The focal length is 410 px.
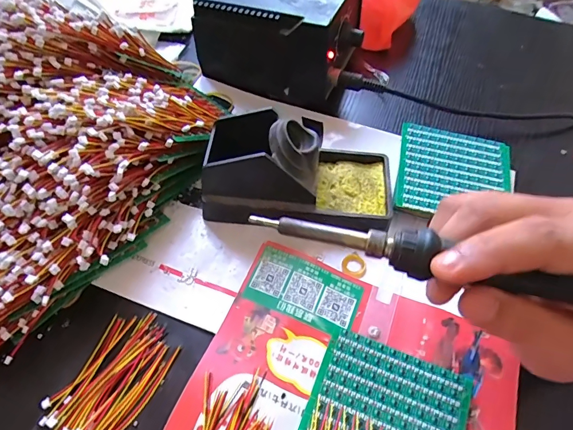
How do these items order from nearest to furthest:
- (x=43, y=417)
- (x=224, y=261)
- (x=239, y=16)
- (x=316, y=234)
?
1. (x=316, y=234)
2. (x=43, y=417)
3. (x=224, y=261)
4. (x=239, y=16)

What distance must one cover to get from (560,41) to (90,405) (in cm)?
68.4

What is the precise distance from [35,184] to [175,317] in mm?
126

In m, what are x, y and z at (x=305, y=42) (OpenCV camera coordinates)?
(0.017, -0.156, 0.369)

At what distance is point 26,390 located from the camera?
0.26m

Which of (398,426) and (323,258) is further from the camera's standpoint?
(323,258)

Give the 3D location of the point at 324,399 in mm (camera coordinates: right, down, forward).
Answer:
(24, 117, 257)

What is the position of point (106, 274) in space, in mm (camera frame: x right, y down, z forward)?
(-135, 44, 304)

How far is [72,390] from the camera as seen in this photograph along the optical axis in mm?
257

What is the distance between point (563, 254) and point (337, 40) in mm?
303

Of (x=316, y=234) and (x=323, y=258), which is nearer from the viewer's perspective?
(x=316, y=234)

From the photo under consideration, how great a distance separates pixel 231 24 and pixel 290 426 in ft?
1.10

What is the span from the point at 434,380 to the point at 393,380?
27 millimetres

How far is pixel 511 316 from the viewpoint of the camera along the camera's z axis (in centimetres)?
17.0

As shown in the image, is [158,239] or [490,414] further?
[158,239]

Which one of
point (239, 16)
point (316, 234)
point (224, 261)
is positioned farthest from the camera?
point (239, 16)

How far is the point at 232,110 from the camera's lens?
41.2cm

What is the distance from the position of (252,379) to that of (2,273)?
17.0 centimetres

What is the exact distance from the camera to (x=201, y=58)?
16.50 inches

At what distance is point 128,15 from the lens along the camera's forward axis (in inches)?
18.49

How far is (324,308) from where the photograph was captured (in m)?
0.29

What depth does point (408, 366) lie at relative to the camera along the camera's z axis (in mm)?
270

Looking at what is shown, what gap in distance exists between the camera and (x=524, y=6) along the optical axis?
1005 mm
